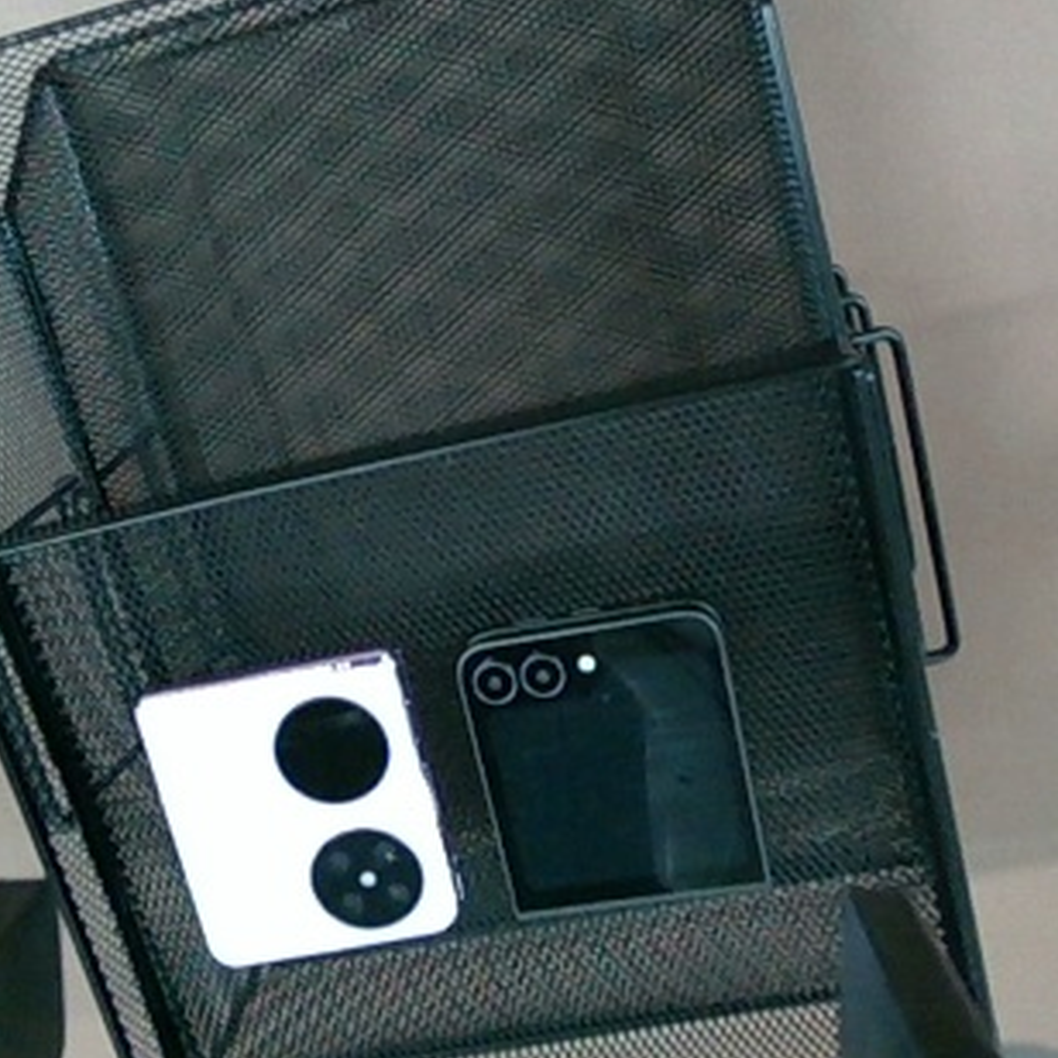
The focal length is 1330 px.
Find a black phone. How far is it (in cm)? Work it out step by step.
Pixel: (606, 723)
Opposite edges: (486, 784), (739, 737)
Size in pixels = sqrt((739 - 486)**2 + (784 - 737)**2) = 257 px
Actual size ~ 6.9 cm
Distance = focal length * actual size / size in pixels = 1330 * 6.9 / 257 = 35.7 cm
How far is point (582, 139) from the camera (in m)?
0.453
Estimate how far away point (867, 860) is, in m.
0.432
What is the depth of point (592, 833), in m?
0.360
